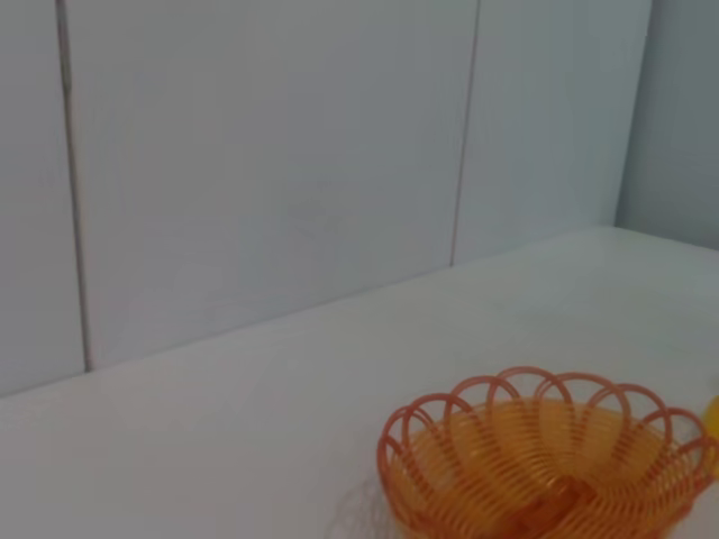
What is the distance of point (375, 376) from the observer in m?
0.472

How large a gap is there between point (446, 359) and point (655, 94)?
0.565 meters

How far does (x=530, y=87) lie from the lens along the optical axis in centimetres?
71.1

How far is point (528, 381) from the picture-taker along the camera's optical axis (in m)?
0.475

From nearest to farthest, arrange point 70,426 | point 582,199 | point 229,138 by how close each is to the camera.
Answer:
point 70,426 → point 229,138 → point 582,199

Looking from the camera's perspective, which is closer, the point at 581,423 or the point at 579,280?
the point at 581,423

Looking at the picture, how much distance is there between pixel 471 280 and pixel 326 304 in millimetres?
164

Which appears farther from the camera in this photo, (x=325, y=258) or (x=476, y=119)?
(x=476, y=119)

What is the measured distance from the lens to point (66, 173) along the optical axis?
40.5 centimetres

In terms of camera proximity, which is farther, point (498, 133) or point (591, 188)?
point (591, 188)

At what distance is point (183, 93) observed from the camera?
0.442 m

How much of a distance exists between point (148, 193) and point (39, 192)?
6.8 centimetres

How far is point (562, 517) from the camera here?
32.0 cm

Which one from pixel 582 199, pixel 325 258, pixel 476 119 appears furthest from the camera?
pixel 582 199

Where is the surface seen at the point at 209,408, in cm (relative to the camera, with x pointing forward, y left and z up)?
(42.2, 8.7, -8.3)

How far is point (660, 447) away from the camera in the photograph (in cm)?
34.2

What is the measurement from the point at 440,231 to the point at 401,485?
1.327 feet

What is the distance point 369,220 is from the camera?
1.966ft

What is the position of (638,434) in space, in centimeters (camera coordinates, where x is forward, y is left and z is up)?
(35.3, -14.6, -8.2)

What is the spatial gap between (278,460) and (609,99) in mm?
654

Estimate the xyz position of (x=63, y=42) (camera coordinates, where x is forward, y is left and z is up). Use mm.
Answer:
(383, 160, 128)

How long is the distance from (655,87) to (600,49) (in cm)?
13.5

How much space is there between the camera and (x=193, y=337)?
19.89 inches
